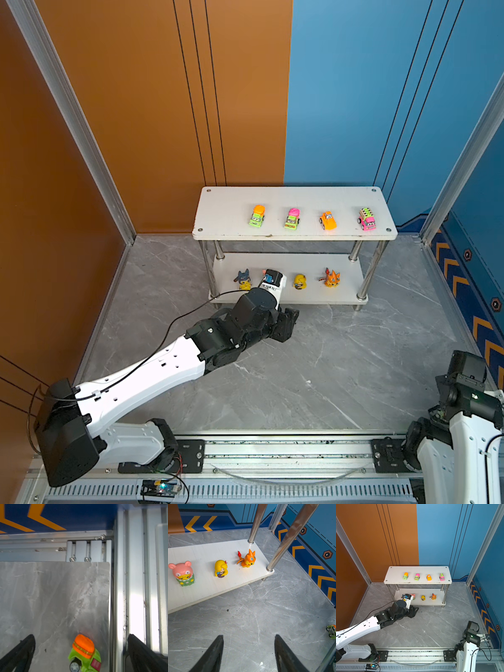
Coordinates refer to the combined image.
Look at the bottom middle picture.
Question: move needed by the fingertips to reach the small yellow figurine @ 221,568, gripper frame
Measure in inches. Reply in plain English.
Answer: 3.0 inches to the left, 0.3 inches up and 7.9 inches forward, relative to the hand.

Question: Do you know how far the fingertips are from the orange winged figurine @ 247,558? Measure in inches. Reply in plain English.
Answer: Something like 10.1 inches.

